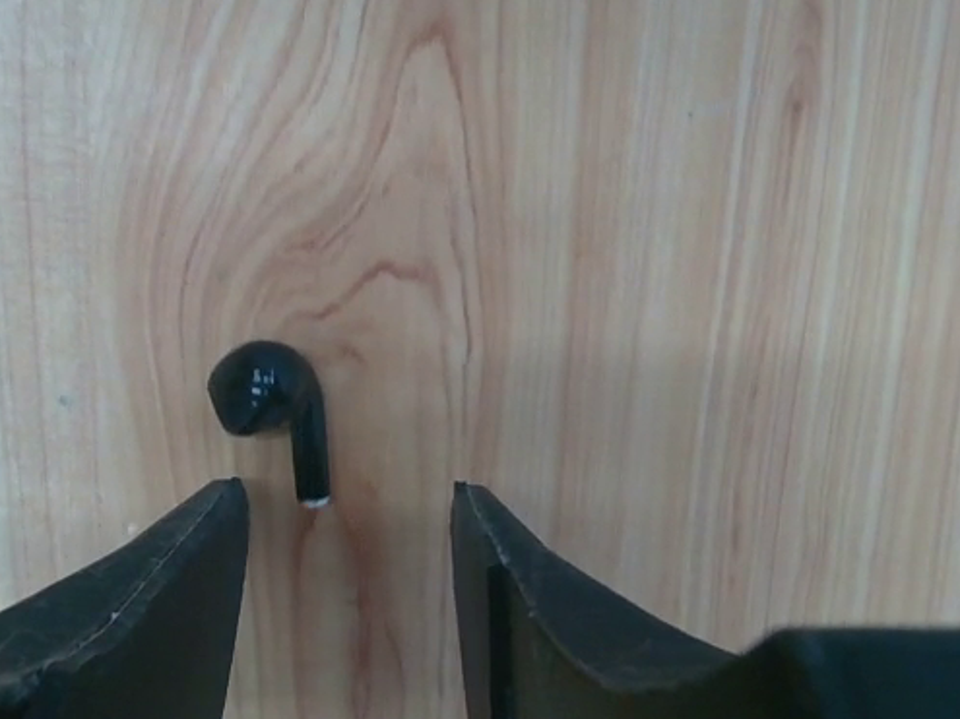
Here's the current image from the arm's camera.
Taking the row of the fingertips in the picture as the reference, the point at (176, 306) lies above it.
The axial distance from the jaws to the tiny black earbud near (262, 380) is 1.3 centimeters.
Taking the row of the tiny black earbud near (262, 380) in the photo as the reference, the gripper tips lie below it.
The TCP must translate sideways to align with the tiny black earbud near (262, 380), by 1.4 centimeters to the left.
